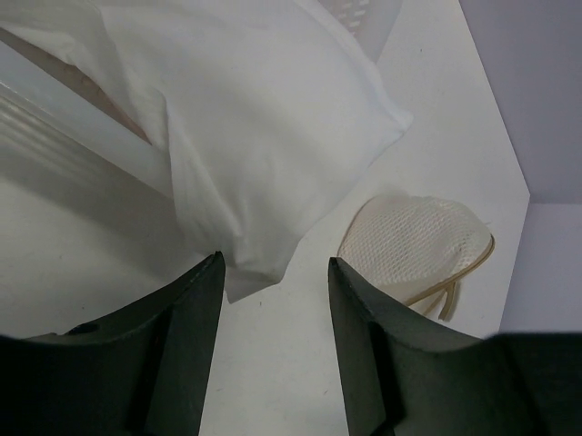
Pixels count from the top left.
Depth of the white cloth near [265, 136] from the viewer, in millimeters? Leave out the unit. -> 145
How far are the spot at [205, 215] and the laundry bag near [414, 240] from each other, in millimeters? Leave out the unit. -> 249
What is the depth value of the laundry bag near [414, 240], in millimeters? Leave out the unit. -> 343
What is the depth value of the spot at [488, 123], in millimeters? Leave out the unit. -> 654
